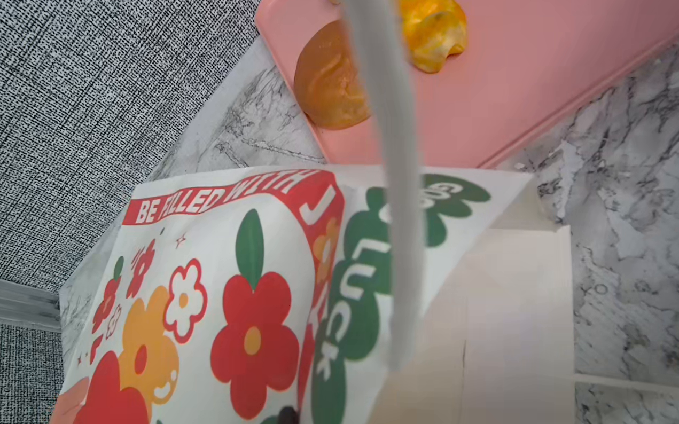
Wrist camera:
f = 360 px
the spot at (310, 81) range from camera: 12 inches
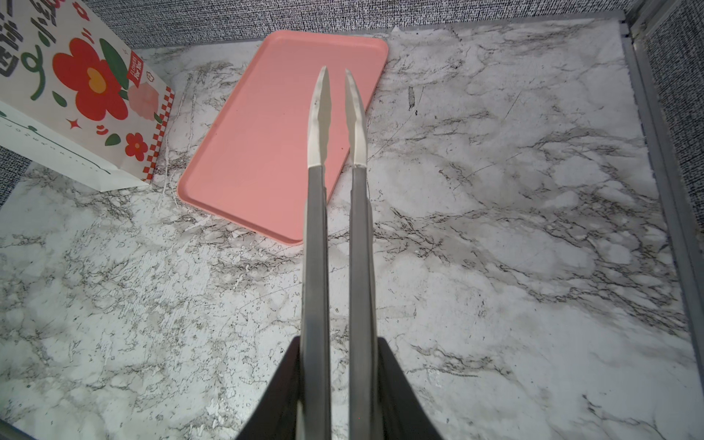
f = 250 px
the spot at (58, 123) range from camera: 13 inches
